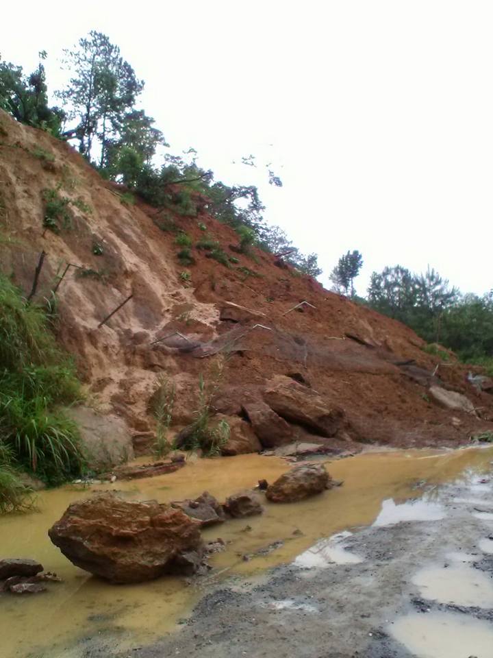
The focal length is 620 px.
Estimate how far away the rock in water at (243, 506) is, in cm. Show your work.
Edges: (223, 509), (260, 501)
True size: about 34.1 cm
Size in pixels = sqrt((260 - 223)^2 + (509 - 501)^2) = 38 px
Distance from the camera = focal length * true size / size in pixels = 620 * 34.1 / 38 = 556.4 cm
